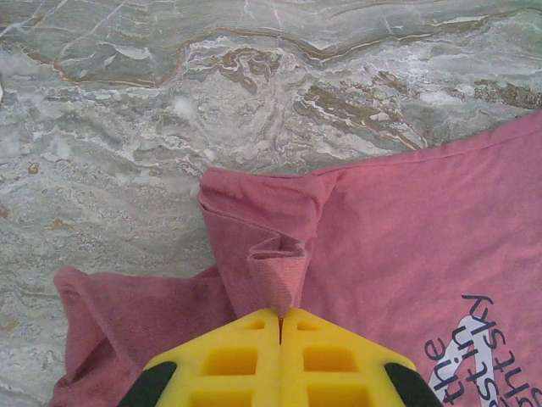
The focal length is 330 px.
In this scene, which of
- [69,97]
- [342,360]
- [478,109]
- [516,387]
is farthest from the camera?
[478,109]

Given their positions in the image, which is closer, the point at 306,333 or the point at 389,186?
the point at 306,333

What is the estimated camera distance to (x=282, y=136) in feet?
0.837

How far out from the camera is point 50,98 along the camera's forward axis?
24.6cm

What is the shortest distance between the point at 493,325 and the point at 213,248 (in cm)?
18.8

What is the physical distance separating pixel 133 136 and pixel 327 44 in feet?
0.612

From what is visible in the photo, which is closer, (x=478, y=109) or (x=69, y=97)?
(x=69, y=97)

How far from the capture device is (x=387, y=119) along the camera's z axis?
0.272m

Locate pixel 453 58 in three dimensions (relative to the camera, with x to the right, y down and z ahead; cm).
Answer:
(16.8, -13.6, 30.9)

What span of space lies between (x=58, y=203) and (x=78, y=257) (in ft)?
0.134

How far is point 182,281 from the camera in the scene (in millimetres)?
199

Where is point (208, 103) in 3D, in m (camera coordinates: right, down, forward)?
(-0.052, -0.079, 0.260)

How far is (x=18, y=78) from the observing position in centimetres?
25.0

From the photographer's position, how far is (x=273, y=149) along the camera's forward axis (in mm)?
249

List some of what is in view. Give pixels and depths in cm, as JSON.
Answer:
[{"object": "maroon t-shirt", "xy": [406, 238], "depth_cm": 23.2}, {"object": "table", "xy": [255, 85], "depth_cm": 27.1}]

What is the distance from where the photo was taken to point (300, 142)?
0.254 m

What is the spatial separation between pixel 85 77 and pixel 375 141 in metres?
0.233

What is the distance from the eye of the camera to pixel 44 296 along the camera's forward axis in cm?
19.4
